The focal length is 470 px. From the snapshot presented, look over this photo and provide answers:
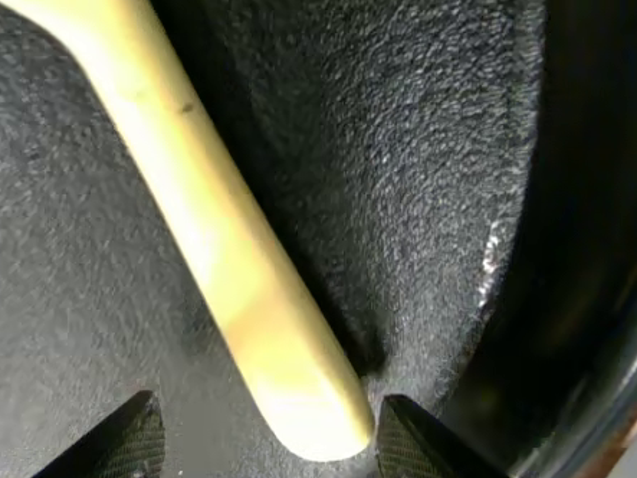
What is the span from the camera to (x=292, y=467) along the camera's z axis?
0.382 feet

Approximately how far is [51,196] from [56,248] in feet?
0.035

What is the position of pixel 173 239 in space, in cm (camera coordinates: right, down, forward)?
(-2.6, 0.0, 8.1)

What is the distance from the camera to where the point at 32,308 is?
8.6 cm

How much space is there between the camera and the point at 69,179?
2.85 inches

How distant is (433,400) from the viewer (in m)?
0.106

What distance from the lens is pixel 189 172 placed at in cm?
6.8

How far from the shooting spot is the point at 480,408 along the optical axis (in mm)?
105

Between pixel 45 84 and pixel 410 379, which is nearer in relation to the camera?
pixel 45 84

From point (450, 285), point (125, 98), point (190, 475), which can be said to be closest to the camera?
point (125, 98)

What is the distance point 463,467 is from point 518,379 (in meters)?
0.042

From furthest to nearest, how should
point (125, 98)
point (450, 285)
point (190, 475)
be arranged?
point (190, 475)
point (450, 285)
point (125, 98)

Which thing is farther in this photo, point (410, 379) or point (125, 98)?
point (410, 379)

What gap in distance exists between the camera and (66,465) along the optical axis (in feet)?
0.193

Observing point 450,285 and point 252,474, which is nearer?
point 450,285

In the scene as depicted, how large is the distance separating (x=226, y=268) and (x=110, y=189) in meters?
0.024

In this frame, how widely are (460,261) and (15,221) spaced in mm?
79

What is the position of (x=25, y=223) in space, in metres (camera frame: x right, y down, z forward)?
(-0.051, -0.003, 0.076)

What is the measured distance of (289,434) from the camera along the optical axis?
9.1 centimetres

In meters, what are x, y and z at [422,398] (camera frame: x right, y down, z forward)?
(0.023, 0.035, 0.106)

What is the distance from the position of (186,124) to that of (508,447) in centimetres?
9.3

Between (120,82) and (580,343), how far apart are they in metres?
0.095

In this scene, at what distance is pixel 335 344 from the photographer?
0.087 m
